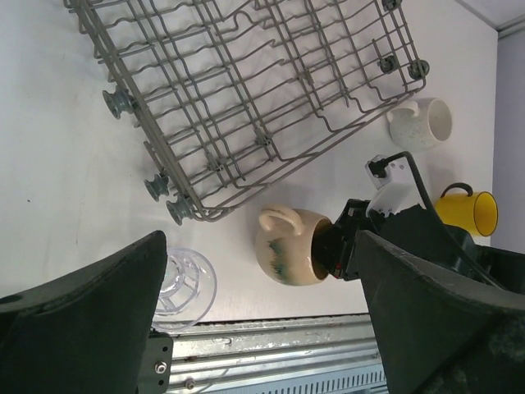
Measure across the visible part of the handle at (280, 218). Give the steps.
Real size ~ 5.3 cm
Edges: (259, 215), (302, 222)
Size in pixels = sqrt((302 - 259)**2 + (222 - 215)**2) = 44 px
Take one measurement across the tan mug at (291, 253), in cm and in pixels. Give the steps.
Real size ~ 9.7 cm
Edges: (289, 285), (295, 209)
Size in pixels = sqrt((295 - 289)**2 + (285 - 209)**2) = 76 px
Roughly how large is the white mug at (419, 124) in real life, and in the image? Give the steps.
Real size ~ 11.0 cm
Edges: (390, 130), (451, 118)
Size in pixels = sqrt((451 - 390)**2 + (130 - 118)**2) = 62 px
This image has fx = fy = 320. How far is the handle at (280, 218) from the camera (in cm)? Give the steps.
Distance = focal length * real size / size in pixels = 320 * 5.3 / 44 = 38.5 cm
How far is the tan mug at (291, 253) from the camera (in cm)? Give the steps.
Distance = focal length * real size / size in pixels = 320 * 9.7 / 76 = 40.8 cm
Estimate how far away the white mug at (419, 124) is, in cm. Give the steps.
Distance = focal length * real size / size in pixels = 320 * 11.0 / 62 = 56.8 cm
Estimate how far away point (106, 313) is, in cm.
9.3
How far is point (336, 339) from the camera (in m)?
0.54
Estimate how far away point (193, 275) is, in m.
0.42
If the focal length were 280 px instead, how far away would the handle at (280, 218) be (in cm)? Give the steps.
Distance = focal length * real size / size in pixels = 280 * 5.3 / 44 = 33.7 cm
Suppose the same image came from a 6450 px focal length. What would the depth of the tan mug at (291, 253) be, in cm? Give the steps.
Distance = focal length * real size / size in pixels = 6450 * 9.7 / 76 = 823.2 cm
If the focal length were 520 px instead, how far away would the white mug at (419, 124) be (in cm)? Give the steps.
Distance = focal length * real size / size in pixels = 520 * 11.0 / 62 = 92.3 cm
